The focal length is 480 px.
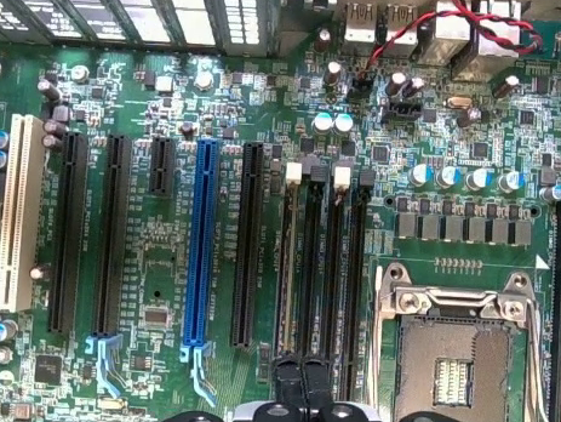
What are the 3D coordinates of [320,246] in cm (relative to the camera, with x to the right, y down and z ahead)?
(1.8, 1.6, 21.6)

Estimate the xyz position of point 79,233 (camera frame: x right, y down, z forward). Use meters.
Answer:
(-0.091, 0.010, 0.212)

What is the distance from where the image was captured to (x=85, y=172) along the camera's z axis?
216 mm

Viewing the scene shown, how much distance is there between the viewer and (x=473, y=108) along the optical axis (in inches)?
8.42

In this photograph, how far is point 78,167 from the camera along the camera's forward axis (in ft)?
0.69

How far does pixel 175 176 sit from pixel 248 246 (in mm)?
47

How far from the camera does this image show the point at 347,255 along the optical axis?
21.5cm

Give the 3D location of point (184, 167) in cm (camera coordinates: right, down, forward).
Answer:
(-4.4, -2.0, 22.0)

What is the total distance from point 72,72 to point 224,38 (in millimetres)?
74

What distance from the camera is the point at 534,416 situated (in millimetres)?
211

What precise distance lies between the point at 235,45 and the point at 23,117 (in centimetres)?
9.8

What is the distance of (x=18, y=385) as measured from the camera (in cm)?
20.7

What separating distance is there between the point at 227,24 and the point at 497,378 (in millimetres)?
192

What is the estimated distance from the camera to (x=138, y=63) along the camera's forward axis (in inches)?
8.82

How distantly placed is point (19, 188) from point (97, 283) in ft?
0.17

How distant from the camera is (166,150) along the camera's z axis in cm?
21.1

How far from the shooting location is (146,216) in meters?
0.22

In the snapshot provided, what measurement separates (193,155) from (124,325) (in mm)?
84
